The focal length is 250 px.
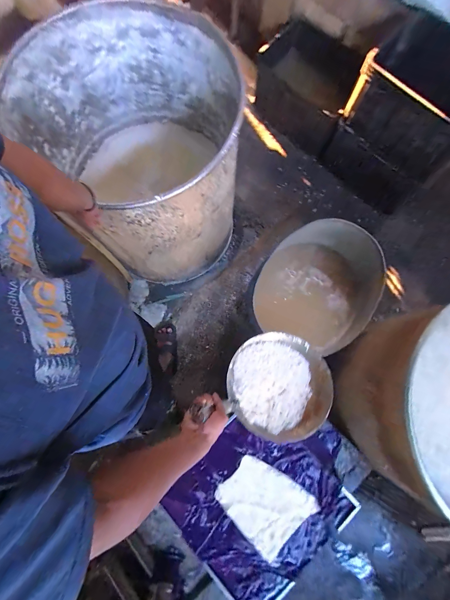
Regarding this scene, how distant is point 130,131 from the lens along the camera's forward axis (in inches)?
53.96

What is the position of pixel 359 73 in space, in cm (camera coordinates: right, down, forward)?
(67.8, -114.0, 136.7)

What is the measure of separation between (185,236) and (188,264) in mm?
287

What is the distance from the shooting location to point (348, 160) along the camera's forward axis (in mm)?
1639

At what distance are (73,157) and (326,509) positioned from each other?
1.812 meters

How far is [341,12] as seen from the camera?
5.060 feet

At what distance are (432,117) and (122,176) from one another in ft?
5.001

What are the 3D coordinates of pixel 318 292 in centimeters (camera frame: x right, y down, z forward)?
(48.0, -3.1, 131.8)

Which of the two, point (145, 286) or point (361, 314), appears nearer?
point (361, 314)

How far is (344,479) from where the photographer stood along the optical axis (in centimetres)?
90.5

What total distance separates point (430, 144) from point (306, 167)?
2.359 ft

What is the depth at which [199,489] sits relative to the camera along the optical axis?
0.855 metres

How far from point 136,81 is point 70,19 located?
0.354 metres

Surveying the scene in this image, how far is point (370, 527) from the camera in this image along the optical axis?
1.241 meters

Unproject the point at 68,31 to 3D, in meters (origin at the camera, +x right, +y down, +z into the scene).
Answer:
(-0.547, -0.928, 0.934)

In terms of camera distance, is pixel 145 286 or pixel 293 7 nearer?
pixel 145 286

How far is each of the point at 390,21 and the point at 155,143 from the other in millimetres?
1429

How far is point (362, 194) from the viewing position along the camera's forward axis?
169.7 centimetres

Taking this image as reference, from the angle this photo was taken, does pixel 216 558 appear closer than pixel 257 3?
Yes

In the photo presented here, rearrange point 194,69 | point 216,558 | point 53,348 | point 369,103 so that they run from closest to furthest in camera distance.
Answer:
point 53,348 → point 216,558 → point 194,69 → point 369,103

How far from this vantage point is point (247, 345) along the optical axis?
2.564ft

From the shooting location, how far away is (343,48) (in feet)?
5.225

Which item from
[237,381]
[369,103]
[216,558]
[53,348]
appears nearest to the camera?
[53,348]
